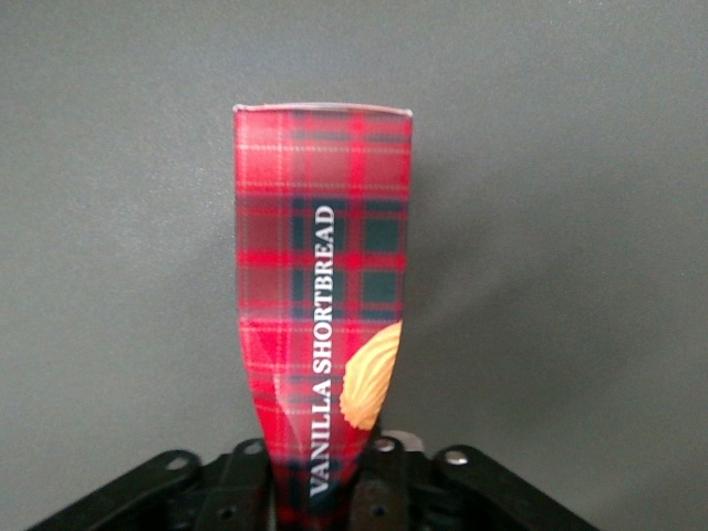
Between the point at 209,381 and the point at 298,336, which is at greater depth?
the point at 209,381
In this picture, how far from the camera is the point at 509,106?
approximately 19.1cm
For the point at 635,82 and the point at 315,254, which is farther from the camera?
the point at 635,82
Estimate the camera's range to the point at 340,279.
approximately 9.5cm
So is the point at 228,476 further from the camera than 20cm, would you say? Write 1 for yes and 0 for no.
0
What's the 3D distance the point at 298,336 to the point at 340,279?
approximately 1.6cm
